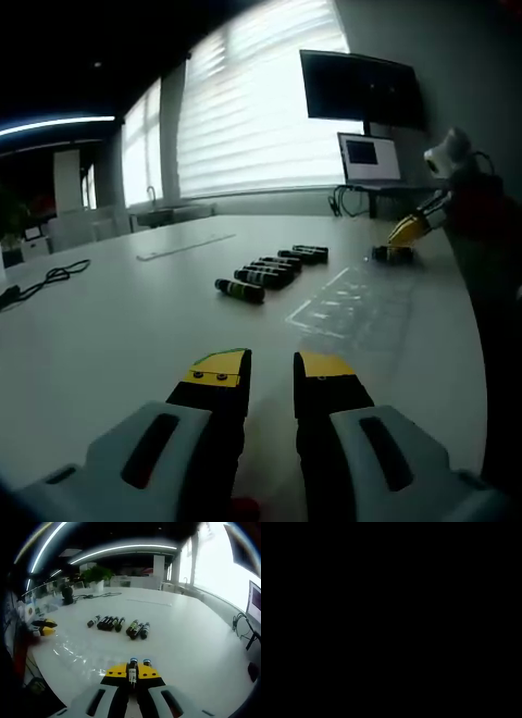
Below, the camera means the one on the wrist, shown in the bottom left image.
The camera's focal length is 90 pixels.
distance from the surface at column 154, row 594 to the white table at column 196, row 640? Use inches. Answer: 25.4 inches
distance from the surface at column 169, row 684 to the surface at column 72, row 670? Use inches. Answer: 7.8 inches
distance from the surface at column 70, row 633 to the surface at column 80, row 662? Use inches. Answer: 5.4 inches
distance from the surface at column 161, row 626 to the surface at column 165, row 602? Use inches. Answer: 13.1 inches
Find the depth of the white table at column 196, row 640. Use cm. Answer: 22.5 centimeters
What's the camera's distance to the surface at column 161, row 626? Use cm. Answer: 29.2 centimeters
